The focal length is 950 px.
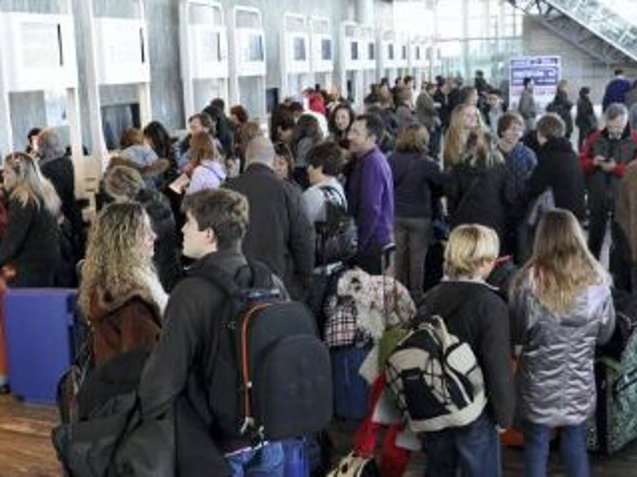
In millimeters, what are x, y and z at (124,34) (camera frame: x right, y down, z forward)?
(-1698, -1778, 8445)

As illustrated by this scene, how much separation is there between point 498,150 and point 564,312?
3.28m

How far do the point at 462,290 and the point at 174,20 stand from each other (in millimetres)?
10711

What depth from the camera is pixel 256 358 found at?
2733mm

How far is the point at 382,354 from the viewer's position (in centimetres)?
363

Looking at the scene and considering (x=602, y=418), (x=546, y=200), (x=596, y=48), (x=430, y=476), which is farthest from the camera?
(x=596, y=48)

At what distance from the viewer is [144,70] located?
8.75m

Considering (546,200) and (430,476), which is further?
(546,200)

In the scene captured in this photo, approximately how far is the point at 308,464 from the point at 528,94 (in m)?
12.0

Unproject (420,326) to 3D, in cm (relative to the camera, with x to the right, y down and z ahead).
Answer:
(36, 32, 342)

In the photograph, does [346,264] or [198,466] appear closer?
[198,466]

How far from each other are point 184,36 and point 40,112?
6.08 feet

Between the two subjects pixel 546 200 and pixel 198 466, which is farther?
pixel 546 200

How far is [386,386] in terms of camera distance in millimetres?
3596

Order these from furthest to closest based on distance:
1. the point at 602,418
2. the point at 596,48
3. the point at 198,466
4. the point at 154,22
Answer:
the point at 596,48, the point at 154,22, the point at 602,418, the point at 198,466

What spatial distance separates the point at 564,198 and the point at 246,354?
14.0 ft

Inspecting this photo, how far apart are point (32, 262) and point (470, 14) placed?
30.9 metres

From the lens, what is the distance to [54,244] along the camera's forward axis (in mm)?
5858

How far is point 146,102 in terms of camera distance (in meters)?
8.80

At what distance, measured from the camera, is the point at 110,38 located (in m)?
8.19

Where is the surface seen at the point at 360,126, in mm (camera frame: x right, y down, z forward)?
(262, -699, 6067)

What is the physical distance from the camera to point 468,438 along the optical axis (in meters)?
3.44

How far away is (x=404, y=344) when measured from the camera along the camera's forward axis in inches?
134
